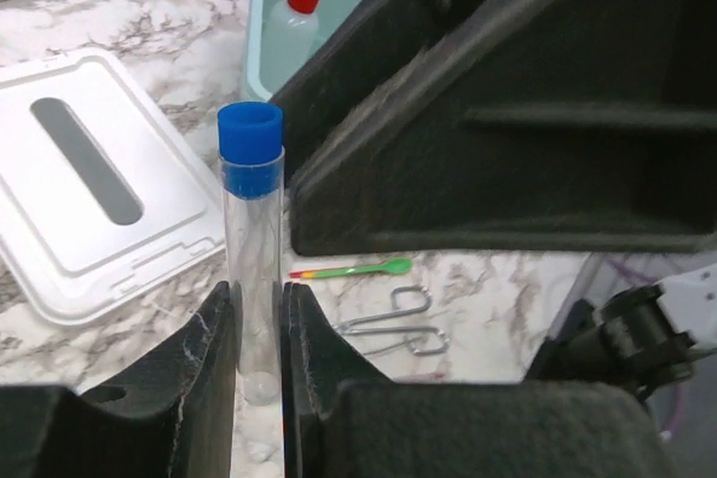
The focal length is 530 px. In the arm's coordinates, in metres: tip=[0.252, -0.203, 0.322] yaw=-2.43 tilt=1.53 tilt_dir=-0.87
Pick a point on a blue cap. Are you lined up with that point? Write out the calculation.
Blue cap: at (248, 119)
Where the gripper would land if lowered vertically: (264, 295)
Gap right in the picture ≈ -0.020 m
Gap up in the picture ≈ 0.003 m
Picture right, in the arm's axes = (cos(yaw), sin(yaw)) = (cos(-2.43), sin(-2.43)) = (-0.757, -0.653)
Picture up, in the arm's axes = (-sin(yaw), cos(yaw)) = (0.653, -0.757)
Move = gap right * picture right + gap up * picture up = -0.020 * (-0.757, -0.653) + 0.003 * (0.653, -0.757) = (0.017, 0.011) m
Goal = tip + move = (0.252, -0.203) + (0.017, 0.011) = (0.269, -0.192) m
Length of the move = sqrt(0.017^2 + 0.011^2) = 0.02025 m
Lined up (within 0.02 m)? 0.02025 >= 0.02, so no
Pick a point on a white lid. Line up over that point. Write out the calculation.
White lid: at (91, 191)
Where the gripper would land if lowered vertically: (264, 295)
Gap right in the picture ≈ -0.094 m
Gap up in the picture ≈ 0.248 m
Picture right, in the arm's axes = (cos(yaw), sin(yaw)) = (cos(-2.43), sin(-2.43)) = (-0.757, -0.653)
Picture up, in the arm's axes = (-sin(yaw), cos(yaw)) = (0.653, -0.757)
Move = gap right * picture right + gap up * picture up = -0.094 * (-0.757, -0.653) + 0.248 * (0.653, -0.757) = (0.233, -0.126) m
Goal = tip + move = (0.252, -0.203) + (0.233, -0.126) = (0.485, -0.329) m
Length of the move = sqrt(0.233^2 + (-0.126)^2) = 0.265 m
Lined up already (within 0.02 m)? 0.265 >= 0.02, so no
